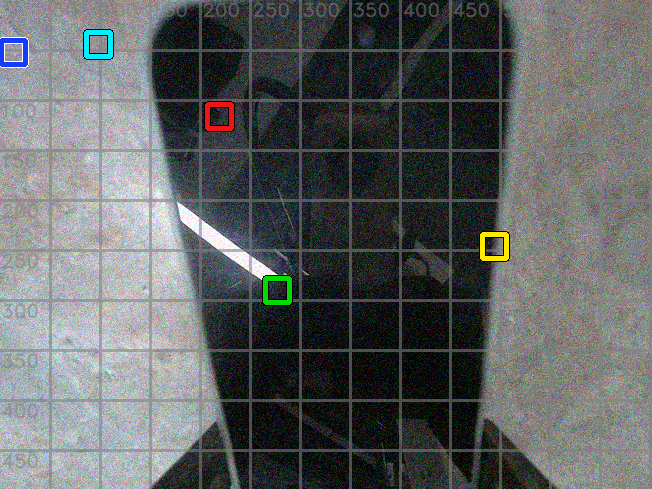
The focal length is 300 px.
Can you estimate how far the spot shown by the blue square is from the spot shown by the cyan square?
1.9 centimetres.
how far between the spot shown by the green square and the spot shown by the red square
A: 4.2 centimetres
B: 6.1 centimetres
A
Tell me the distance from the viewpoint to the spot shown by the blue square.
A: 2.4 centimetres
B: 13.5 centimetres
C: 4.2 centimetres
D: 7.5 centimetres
D
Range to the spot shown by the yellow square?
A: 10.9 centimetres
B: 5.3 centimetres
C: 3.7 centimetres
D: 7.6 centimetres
D
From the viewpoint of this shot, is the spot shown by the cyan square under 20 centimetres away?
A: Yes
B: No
A
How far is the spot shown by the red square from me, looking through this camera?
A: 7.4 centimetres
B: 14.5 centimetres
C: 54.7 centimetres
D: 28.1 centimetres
A
